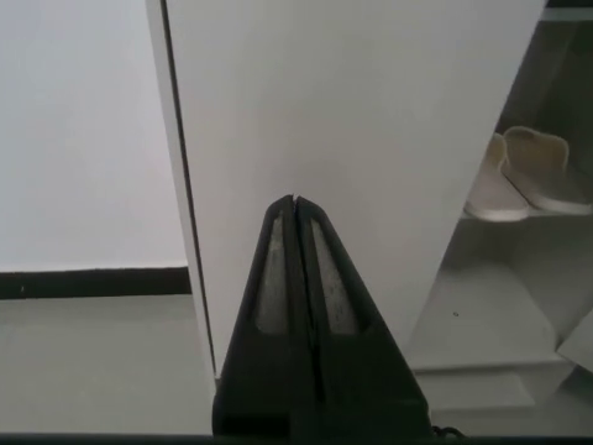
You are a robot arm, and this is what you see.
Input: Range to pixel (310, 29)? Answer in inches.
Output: Maybe 10.9 inches.
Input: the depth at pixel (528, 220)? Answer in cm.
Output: 70.0 centimetres from the camera.
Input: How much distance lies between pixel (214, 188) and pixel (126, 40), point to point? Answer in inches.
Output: Around 12.9 inches.
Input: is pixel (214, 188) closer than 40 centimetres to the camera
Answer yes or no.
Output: yes
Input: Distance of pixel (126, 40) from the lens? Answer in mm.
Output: Looks like 527 millimetres.
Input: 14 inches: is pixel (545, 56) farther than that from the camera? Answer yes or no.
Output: yes
